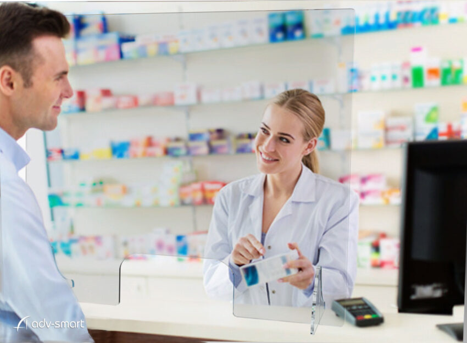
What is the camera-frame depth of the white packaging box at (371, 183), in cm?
281.1
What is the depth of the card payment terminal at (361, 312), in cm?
131.0
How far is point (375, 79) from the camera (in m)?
2.811
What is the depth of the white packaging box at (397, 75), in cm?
278.3
